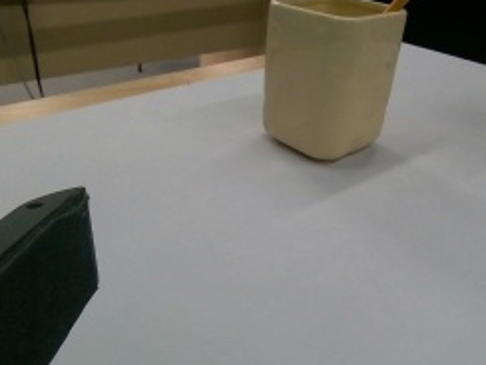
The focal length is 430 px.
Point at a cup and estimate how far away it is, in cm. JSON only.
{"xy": [333, 70], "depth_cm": 30.2}
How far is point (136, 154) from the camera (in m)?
0.346
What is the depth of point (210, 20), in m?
1.811
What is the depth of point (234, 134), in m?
0.384
